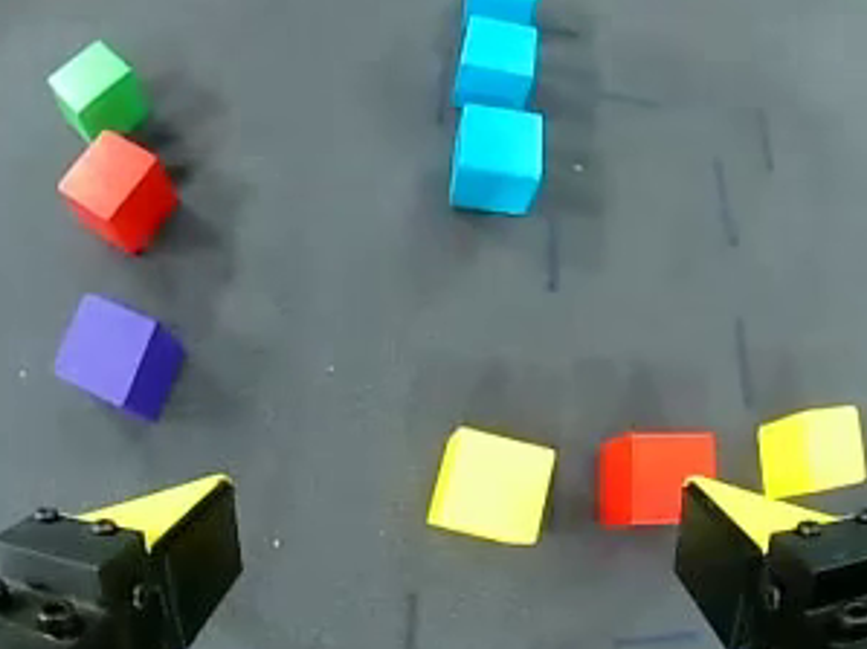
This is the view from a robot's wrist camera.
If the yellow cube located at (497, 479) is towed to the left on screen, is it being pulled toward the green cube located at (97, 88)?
yes
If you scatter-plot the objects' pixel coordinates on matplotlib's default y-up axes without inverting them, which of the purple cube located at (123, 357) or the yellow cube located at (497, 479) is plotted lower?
the purple cube
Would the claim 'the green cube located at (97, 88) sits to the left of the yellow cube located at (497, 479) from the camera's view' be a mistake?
no
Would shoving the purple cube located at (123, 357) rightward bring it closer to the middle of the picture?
yes
